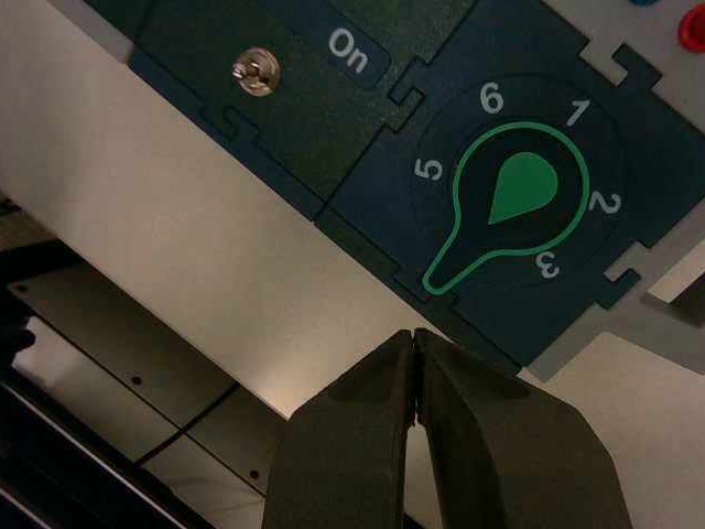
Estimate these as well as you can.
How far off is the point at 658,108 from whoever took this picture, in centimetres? 14.3
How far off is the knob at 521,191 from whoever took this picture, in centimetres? 14.2
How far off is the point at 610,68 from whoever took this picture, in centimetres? 14.4
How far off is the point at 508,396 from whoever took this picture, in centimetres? 8.6
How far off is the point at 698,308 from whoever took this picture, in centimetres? 15.9
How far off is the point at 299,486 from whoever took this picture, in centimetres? 7.0
